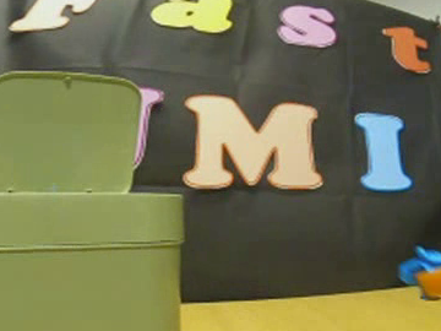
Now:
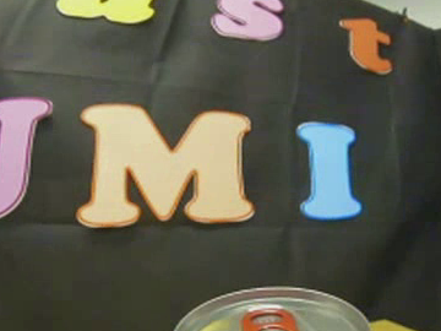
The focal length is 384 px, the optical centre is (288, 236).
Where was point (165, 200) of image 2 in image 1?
[253, 169]
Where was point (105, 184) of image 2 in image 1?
[206, 155]
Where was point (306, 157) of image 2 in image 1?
[364, 140]
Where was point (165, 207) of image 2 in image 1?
[253, 175]
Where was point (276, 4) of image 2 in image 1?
[328, 16]
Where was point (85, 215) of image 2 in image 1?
[190, 178]
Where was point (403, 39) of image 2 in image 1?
[438, 43]
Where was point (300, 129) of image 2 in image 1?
[358, 118]
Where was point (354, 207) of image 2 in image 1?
[405, 182]
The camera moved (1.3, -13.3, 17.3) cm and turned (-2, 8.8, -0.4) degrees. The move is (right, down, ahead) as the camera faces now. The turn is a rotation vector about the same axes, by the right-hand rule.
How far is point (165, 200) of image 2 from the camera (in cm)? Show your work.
Match in image 1: (253, 169)
Lens distortion: too large to triangulate
Estimated depth ≈ 70.3 cm
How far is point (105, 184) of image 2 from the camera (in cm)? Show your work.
Match in image 1: (206, 155)
Lens distortion: too large to triangulate
Estimated depth ≈ 64.7 cm
